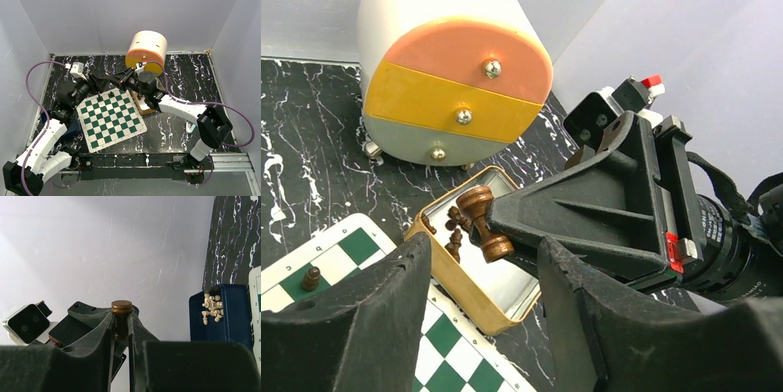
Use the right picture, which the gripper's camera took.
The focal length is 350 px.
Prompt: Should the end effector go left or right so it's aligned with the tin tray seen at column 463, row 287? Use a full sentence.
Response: With respect to the fingers, the tin tray seen at column 463, row 287 is located on the left.

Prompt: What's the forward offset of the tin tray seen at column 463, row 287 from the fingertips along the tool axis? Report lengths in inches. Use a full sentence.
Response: Only counting the approach direction, the tin tray seen at column 463, row 287 is forward of the fingertip plane by 4.3 inches.

